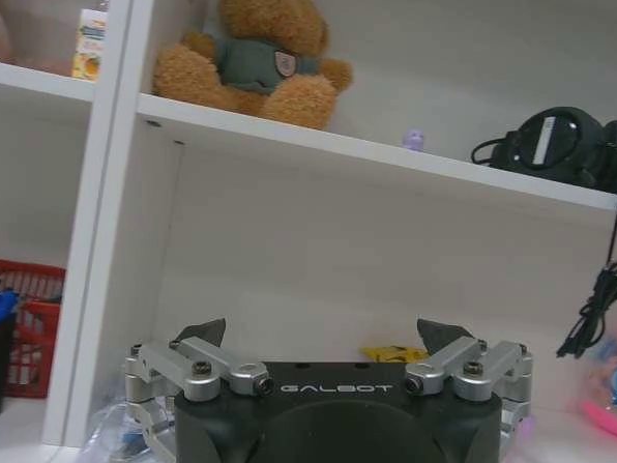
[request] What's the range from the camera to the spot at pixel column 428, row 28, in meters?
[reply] 0.641
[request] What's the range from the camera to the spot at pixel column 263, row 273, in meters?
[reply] 0.640
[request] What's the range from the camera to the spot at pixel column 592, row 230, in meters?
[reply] 0.706
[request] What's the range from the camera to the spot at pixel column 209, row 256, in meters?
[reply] 0.628
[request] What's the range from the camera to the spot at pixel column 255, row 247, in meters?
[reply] 0.635
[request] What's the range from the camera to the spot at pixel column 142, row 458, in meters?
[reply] 0.364
